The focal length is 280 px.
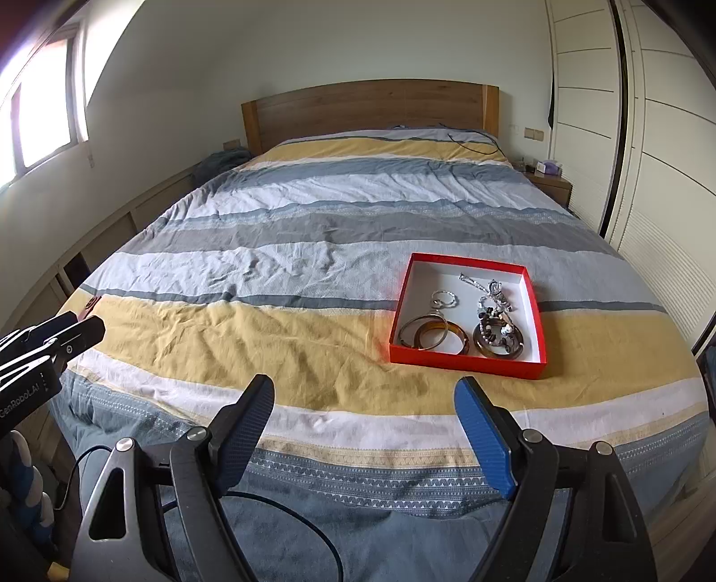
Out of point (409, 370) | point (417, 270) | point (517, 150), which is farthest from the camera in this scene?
point (517, 150)

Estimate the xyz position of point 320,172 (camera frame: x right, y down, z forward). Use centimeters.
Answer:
(-19.4, -58.1, 110.3)

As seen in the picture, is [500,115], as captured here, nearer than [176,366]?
No

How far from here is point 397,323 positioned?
14.39 inches

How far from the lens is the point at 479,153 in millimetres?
1265

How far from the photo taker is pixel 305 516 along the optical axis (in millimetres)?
200

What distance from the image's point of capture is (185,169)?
1591 mm

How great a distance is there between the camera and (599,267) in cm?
44.5

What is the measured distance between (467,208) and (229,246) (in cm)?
63.5

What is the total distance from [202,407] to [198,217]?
833 mm

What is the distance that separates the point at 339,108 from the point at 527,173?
52.64 inches

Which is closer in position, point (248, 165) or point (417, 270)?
point (417, 270)

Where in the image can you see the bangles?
(432, 336)

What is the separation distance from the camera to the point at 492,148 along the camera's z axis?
4.198 feet

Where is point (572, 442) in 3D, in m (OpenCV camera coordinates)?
(0.233, 0.153, 0.215)

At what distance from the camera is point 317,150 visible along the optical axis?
4.522 feet

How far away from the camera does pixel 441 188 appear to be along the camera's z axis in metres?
0.830

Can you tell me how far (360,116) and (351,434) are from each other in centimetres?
191.9
